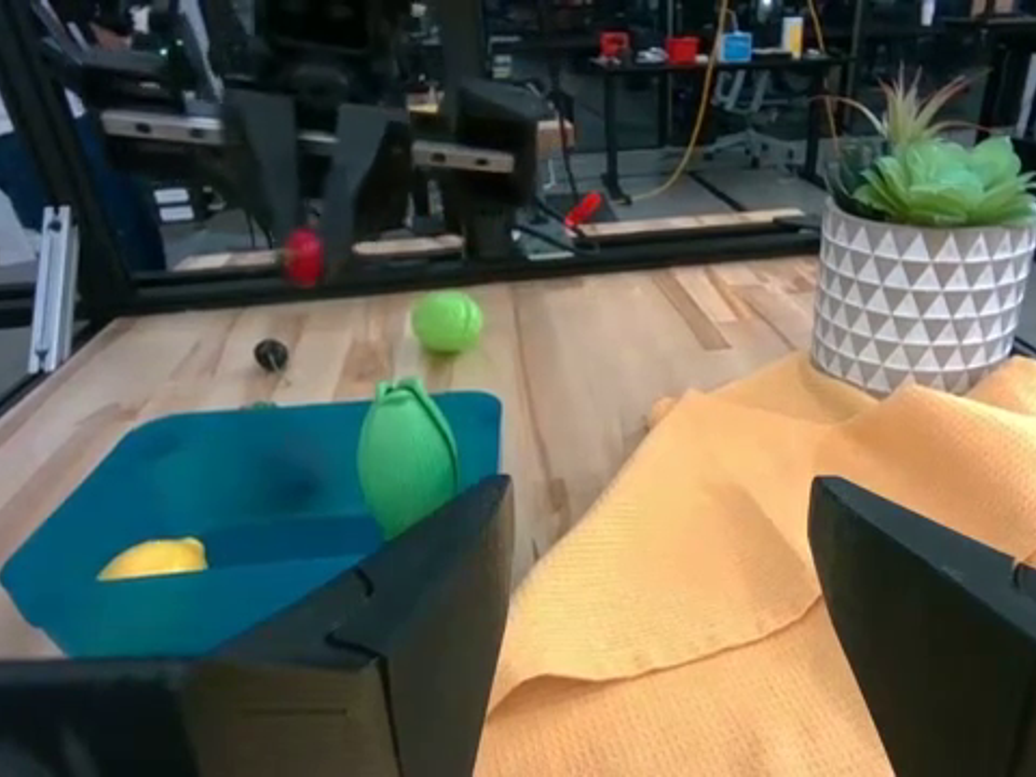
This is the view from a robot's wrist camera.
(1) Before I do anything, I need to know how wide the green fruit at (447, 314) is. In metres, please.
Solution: 0.054 m.
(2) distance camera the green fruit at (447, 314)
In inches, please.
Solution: 21.6 in.
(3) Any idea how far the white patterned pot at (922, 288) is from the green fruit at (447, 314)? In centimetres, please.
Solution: 34.0 cm.
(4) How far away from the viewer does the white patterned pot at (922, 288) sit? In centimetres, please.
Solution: 41.6 cm.
